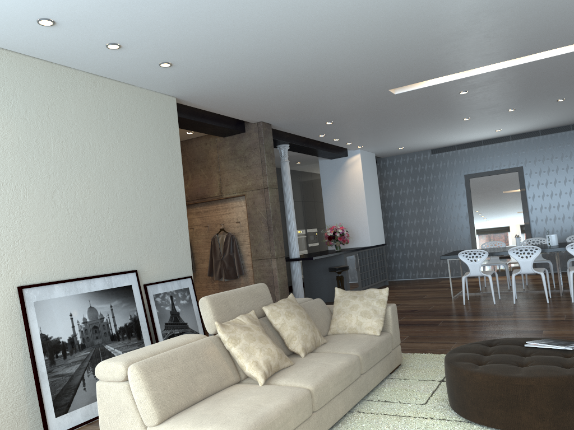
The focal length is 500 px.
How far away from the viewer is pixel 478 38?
4.75 meters

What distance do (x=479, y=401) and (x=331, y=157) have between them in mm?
7906

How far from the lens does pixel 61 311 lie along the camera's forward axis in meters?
4.01

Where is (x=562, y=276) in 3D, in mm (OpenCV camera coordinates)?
(5328, 1187, 9613)

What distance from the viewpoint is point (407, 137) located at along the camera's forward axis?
31.8 feet

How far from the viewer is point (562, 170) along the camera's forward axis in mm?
10253

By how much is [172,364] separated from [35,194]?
6.66 feet

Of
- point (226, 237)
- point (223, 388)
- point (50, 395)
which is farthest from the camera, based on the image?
point (226, 237)

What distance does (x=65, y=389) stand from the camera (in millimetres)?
3837

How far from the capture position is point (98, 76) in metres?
4.67

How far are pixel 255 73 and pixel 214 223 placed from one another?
319cm

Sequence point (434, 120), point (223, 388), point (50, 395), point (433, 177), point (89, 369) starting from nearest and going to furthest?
point (223, 388) → point (50, 395) → point (89, 369) → point (434, 120) → point (433, 177)

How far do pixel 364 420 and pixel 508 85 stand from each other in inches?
201

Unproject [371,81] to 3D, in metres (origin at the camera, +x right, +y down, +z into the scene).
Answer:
(0.99, -1.55, 5.77)

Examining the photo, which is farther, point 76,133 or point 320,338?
point 76,133

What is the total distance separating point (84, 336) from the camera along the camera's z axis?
4111 millimetres

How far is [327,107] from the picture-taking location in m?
6.76

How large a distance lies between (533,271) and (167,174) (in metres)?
5.25

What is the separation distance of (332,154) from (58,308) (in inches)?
276

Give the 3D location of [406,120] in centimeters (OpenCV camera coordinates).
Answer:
(194, -154, 808)

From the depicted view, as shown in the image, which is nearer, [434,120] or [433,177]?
[434,120]

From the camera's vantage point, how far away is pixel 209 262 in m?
7.66
